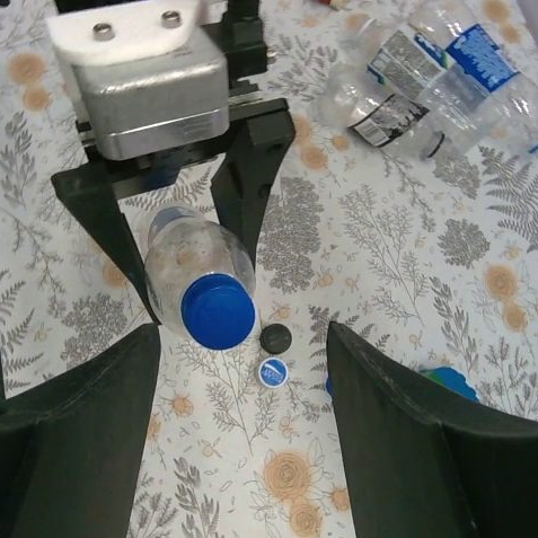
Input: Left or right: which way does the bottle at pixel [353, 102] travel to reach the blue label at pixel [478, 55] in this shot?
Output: right
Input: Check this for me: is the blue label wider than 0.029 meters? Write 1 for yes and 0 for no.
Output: 1
